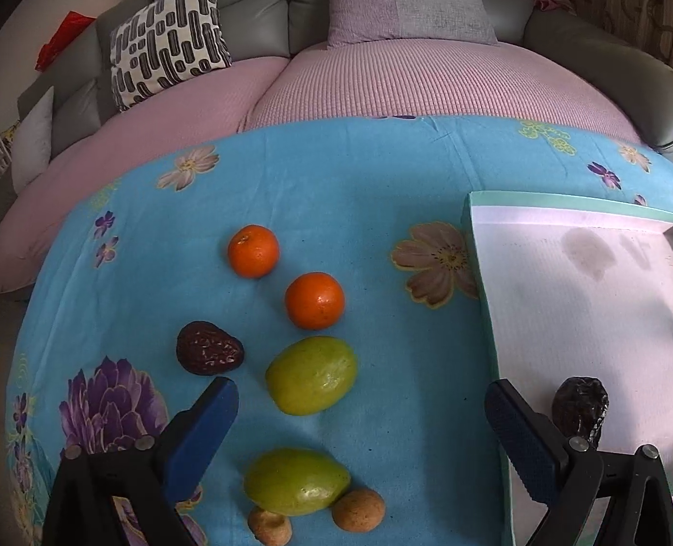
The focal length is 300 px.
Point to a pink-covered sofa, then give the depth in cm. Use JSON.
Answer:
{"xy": [403, 82], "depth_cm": 36.5}

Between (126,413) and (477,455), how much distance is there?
0.775 feet

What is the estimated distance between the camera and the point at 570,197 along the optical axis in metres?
0.17

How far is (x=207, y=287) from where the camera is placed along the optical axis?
215mm

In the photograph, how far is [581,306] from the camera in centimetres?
15.3

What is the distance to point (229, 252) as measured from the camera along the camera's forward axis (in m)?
0.20

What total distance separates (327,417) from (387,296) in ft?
0.28

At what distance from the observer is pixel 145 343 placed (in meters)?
0.20

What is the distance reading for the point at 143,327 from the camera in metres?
0.20

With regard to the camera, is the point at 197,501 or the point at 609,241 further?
the point at 609,241

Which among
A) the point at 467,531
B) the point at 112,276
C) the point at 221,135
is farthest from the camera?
the point at 221,135

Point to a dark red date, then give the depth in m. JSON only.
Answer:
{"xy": [207, 348], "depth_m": 0.162}

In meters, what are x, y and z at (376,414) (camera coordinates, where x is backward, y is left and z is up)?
(-0.148, -0.021, -0.077)

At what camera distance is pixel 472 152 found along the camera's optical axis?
0.25 meters

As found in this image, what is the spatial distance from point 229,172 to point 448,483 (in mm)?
326

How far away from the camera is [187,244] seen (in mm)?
244

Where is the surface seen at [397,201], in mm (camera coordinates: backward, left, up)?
(-232, -49, 58)

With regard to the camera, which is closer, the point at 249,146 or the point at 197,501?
the point at 197,501

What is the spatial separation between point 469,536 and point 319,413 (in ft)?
0.37
